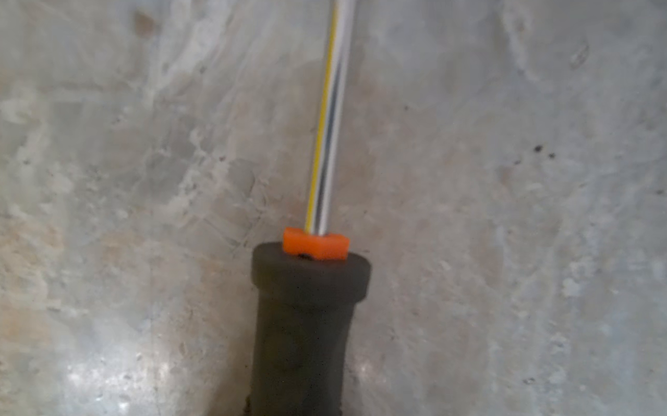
Find the distance between pixel [558, 149] and the camera.
1) 7 inches
2) 4 inches
-> 2
What's the camera depth reading for pixel [628, 368]?
1) 29 inches
2) 4 inches
3) 8 inches
4) 15 inches
-> 2
Please tell me whether pixel [456, 411] or pixel [316, 33] is farther from the camera.
1) pixel [456, 411]
2) pixel [316, 33]
-> 1
In this picture, how far from the camera is pixel [504, 239]?
1) 4 inches
2) 3 inches
3) 2 inches
-> 1
So how far is pixel [316, 33] from pixel [628, 368]?
1) 5 inches
2) 8 inches
-> 1
Depth estimate for pixel [352, 108], please. Give it in inches. A rough figure will do.
-> 3 inches
